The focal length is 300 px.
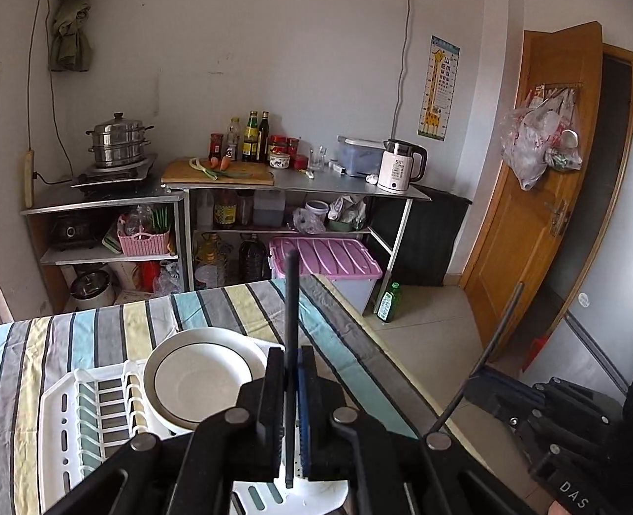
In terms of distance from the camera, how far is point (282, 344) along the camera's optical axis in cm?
48.4

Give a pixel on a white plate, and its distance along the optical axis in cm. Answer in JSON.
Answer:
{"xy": [204, 376], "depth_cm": 33.5}

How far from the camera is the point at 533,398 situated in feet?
0.41

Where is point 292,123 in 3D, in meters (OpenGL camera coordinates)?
(-0.115, 0.697, -1.470)

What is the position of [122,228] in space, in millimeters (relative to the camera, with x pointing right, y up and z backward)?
(-786, 129, -1054)

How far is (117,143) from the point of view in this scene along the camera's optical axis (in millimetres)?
963

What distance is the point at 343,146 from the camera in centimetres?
149.5

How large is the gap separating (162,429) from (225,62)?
150.7cm

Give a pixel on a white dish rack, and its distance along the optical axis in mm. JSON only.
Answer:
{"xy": [67, 411], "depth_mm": 265}

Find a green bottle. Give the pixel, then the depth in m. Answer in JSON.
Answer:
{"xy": [390, 301], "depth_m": 1.607}

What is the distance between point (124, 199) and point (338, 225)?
1100 millimetres

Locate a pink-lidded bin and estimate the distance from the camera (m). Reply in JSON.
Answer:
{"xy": [325, 258], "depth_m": 1.531}

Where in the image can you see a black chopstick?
[291, 302]

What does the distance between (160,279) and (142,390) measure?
3.758 feet

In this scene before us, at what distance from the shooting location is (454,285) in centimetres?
217.8

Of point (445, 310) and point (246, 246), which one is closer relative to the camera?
point (246, 246)

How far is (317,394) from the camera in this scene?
0.09m

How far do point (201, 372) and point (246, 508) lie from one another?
17.7cm

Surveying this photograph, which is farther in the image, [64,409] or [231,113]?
[231,113]

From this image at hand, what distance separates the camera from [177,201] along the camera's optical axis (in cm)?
104.2

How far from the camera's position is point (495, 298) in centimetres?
162.9

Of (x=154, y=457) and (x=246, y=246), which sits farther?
(x=246, y=246)
